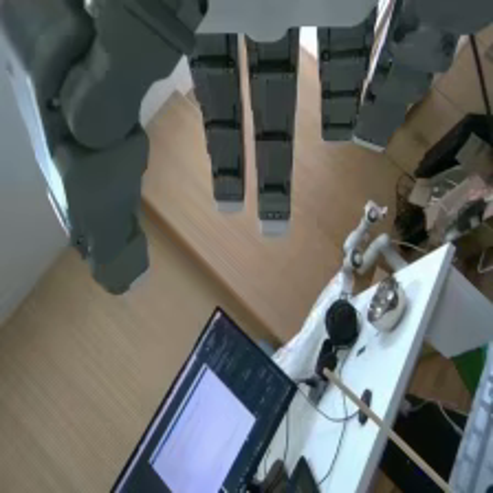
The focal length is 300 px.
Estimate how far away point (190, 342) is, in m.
2.65
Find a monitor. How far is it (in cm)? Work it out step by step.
Pixel: (212, 432)
Edge pixels: (163, 399), (261, 455)
Apparent span = √((261 − 163)² + (455 − 399)²) = 113 px
Physical span ≈ 32.9 cm
Depth = focal length × physical span / apparent span = 300 × 32.9 / 113 = 87.3 cm
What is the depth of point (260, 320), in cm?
257.1
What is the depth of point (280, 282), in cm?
265.9
